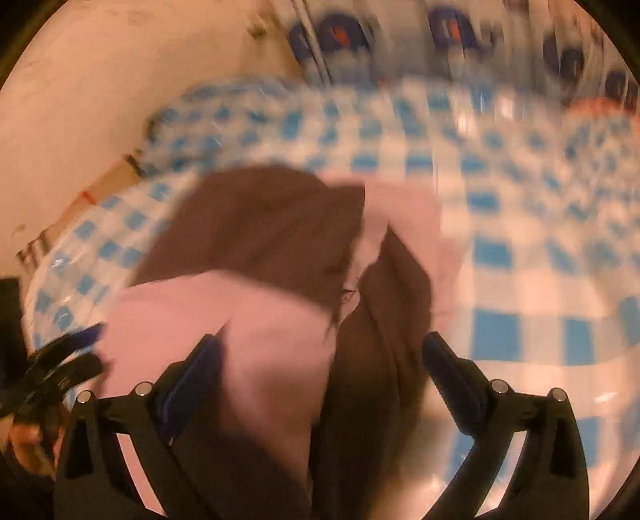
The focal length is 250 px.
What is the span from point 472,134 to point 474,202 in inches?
8.09

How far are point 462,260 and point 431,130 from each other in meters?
0.339

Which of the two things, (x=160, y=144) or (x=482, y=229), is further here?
(x=160, y=144)

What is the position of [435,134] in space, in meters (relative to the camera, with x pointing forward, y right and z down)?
(0.438, 0.245, -0.285)

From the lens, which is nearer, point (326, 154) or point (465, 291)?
point (465, 291)

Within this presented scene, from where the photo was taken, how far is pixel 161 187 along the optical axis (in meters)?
0.585

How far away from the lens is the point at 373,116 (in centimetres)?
52.6

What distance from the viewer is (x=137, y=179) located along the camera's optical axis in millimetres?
613

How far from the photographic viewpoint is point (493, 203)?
324mm

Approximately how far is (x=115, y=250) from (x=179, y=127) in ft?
1.369

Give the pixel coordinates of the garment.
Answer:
[256,315]

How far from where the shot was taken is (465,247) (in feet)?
0.960

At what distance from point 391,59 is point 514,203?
691mm

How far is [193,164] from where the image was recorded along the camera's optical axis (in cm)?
62.3

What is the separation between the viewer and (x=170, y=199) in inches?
22.59

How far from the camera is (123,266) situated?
43.1 cm

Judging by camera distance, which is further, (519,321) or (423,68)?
(423,68)

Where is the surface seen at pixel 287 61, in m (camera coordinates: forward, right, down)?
(0.833, -0.159, -0.943)

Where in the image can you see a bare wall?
(100, 100)
